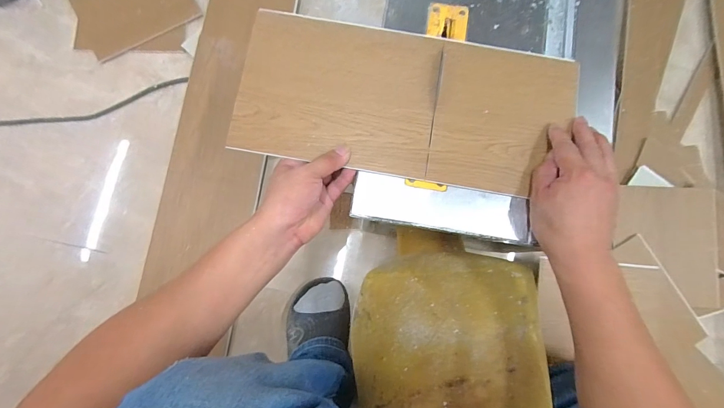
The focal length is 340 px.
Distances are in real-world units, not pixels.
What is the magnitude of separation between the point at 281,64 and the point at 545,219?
35.4 cm

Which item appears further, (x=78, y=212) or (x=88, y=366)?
(x=78, y=212)

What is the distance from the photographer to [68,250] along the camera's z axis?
26.54 inches

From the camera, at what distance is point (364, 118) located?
40.7cm

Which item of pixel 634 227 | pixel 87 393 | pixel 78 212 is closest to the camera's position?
pixel 87 393

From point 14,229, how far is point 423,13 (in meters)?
0.869

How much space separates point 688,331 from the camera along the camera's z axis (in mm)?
616

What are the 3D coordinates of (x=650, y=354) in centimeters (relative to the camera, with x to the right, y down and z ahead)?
(26.0, 13.6, 30.4)

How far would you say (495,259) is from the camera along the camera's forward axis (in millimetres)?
474

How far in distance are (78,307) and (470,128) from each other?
2.550 ft

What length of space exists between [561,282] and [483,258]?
14.1 centimetres

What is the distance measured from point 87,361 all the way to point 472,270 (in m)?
0.414

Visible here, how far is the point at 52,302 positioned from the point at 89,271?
0.285 feet

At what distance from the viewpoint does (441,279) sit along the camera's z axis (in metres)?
0.444

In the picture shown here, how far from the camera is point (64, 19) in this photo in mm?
772

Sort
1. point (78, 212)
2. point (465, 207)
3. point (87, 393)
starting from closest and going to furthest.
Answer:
1. point (87, 393)
2. point (465, 207)
3. point (78, 212)

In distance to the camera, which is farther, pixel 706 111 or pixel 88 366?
pixel 706 111

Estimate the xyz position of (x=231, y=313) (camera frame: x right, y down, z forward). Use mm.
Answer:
(-129, 108, 341)

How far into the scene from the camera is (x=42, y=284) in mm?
664

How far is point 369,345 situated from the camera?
1.465 ft

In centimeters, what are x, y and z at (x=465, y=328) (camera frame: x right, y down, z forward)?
(12.4, 14.9, 40.7)

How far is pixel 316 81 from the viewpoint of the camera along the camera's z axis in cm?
42.0

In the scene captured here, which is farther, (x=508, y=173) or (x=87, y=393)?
(x=508, y=173)
